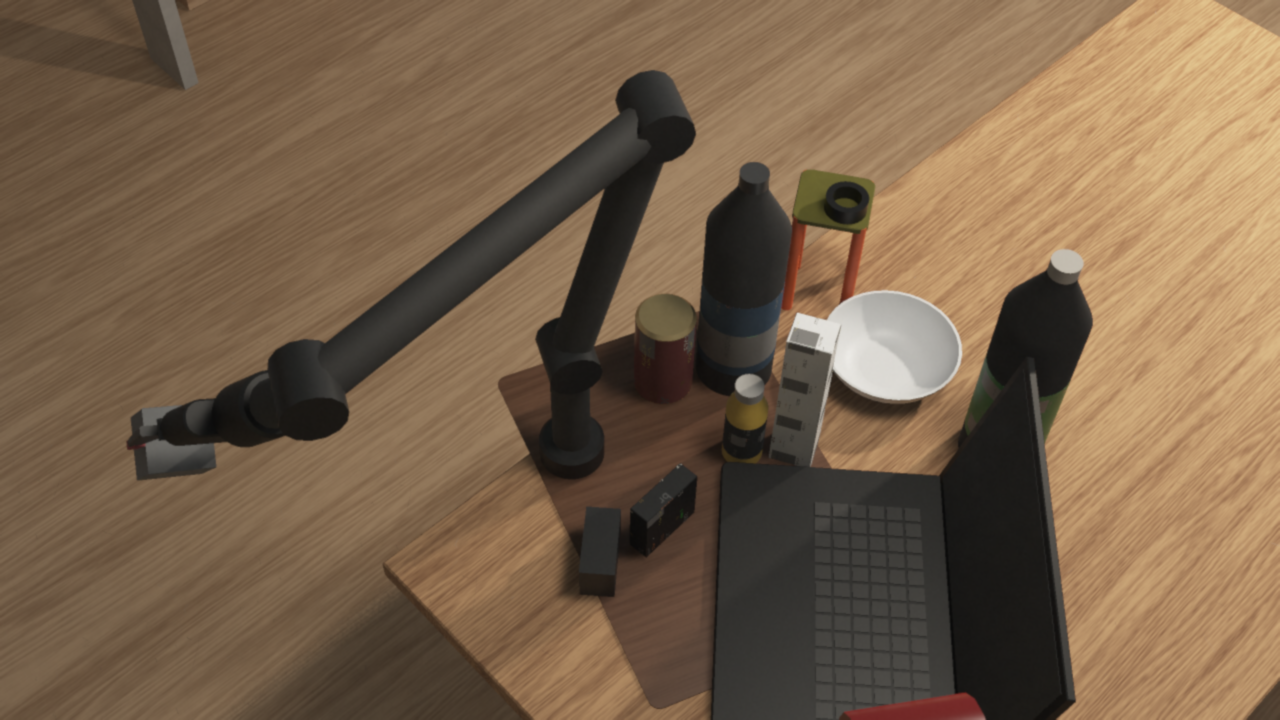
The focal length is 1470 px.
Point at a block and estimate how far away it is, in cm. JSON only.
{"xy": [600, 551], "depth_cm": 148.4}
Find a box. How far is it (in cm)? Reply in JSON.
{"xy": [662, 510], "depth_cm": 148.9}
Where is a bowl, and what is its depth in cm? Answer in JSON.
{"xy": [894, 346], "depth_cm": 170.6}
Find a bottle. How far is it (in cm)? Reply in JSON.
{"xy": [745, 421], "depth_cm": 153.7}
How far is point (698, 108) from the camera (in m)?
2.865
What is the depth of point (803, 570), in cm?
151.2
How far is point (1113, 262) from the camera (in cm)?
179.7
